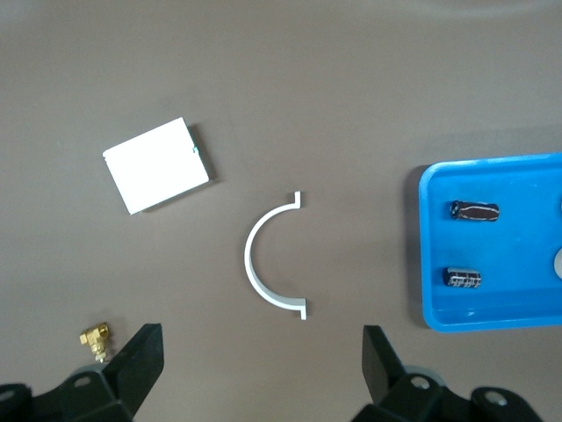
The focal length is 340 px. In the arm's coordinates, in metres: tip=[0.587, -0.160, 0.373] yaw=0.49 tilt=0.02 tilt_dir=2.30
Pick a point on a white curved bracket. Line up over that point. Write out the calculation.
White curved bracket: at (293, 303)
Going straight down, the gripper lands at: (279, 237)
Gap right in the image: about 0.021 m
Gap up in the image: about -0.102 m
Image right, in the arm's axes = (cos(yaw), sin(yaw)) = (cos(0.49), sin(0.49)) = (0.882, 0.471)
Image up, in the arm's axes = (-sin(yaw), cos(yaw)) = (-0.471, 0.882)
Move = gap right * image right + gap up * image up = 0.021 * (0.882, 0.471) + (-0.102) * (-0.471, 0.882) = (0.067, -0.080) m
Goal = tip + move = (0.587, -0.160) + (0.067, -0.080) = (0.654, -0.240) m
Length of the move = sqrt(0.067^2 + (-0.080)^2) = 0.104 m
Lined up to begin with (within 0.02 m)? 0.104 >= 0.02, so no
